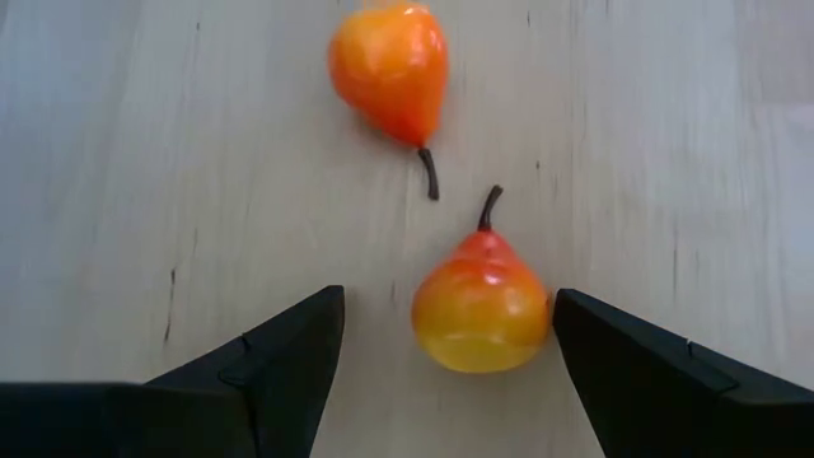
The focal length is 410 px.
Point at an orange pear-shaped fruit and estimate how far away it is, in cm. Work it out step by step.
Position in the image: (481, 313)
Edge pixels: (448, 259), (547, 332)
Size in pixels = √((547 - 448)² + (332 - 259)²) = 123 px
Actual size ≈ 2.8 cm
Depth = focal length × actual size / size in pixels = 410 × 2.8 / 123 = 9.3 cm
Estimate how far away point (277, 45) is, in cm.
13.0
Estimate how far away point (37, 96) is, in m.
0.13
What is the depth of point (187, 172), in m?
0.12
